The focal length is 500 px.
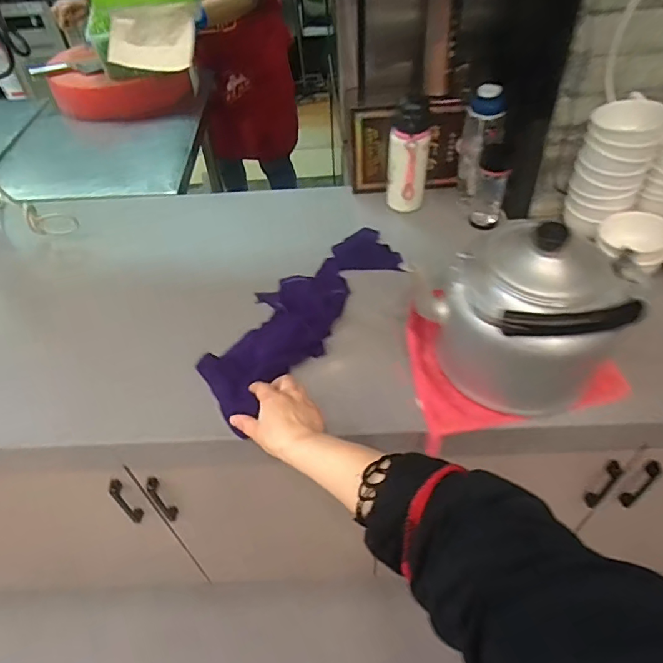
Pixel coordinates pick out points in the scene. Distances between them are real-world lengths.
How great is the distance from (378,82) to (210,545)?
1.084 meters

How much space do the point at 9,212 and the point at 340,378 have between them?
29.85 inches

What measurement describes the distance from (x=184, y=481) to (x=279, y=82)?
1.230 meters

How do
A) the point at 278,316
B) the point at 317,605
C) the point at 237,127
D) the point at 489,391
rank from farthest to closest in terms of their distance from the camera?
the point at 237,127, the point at 317,605, the point at 278,316, the point at 489,391

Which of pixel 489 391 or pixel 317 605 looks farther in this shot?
pixel 317 605

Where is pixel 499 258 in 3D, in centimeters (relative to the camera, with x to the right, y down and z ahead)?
(20.1, -8.8, 60.0)

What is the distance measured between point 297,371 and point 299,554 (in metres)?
0.638

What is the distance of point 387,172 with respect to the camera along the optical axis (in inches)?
37.72

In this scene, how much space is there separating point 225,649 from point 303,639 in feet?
0.628

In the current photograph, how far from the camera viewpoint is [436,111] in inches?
36.09

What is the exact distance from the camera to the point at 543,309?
58.5cm

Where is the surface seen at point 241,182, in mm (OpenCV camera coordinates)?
(-351, -583, 1950)

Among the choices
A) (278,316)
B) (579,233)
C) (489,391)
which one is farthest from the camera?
(579,233)

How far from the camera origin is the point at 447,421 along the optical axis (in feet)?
2.231

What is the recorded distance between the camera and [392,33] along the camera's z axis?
2.928 ft

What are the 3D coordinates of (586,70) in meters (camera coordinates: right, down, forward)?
(0.376, -0.385, 0.737)

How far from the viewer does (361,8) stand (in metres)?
0.885

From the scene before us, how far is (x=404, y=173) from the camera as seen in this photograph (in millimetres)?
908

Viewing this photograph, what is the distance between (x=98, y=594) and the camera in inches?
46.56

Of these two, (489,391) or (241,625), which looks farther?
(241,625)

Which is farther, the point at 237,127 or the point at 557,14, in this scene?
the point at 237,127

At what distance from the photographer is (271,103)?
1.646 metres

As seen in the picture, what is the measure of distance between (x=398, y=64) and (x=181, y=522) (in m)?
1.091
